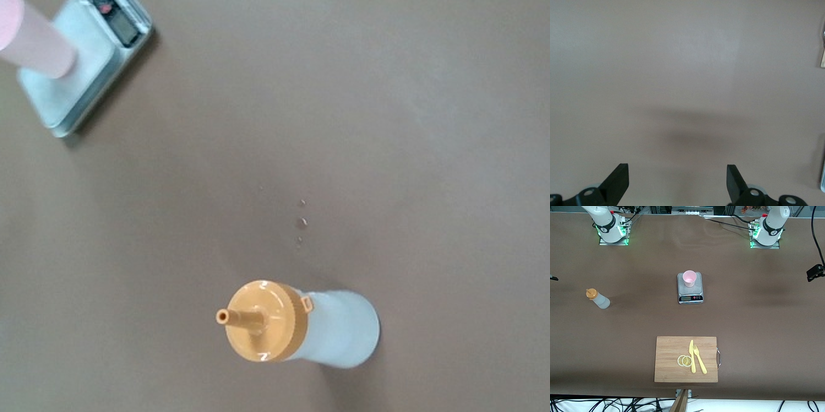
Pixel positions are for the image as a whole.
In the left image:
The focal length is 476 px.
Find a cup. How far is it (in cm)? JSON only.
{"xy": [21, 34], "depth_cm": 54.7}
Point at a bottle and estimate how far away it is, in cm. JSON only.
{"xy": [313, 325], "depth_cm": 31.7}
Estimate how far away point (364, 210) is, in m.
0.453
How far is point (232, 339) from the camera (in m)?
0.310
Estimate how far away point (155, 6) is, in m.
0.622
